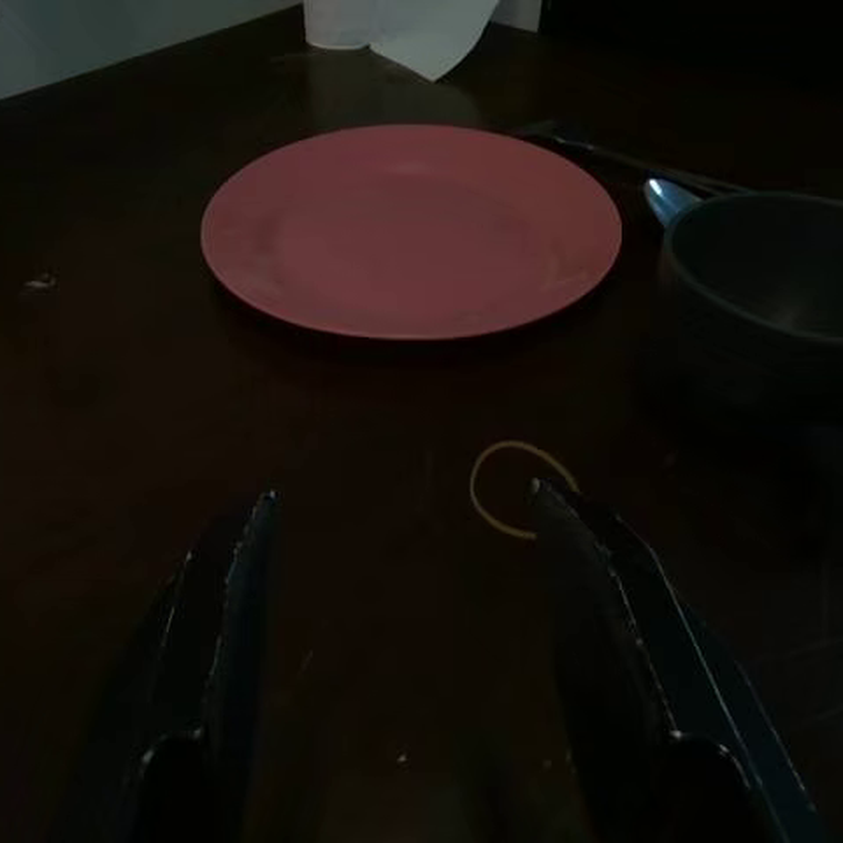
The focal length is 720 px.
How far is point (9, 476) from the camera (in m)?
0.262
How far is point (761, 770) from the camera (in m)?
0.061
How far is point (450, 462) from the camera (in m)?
0.259
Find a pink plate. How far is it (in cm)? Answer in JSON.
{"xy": [389, 232], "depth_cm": 37.4}
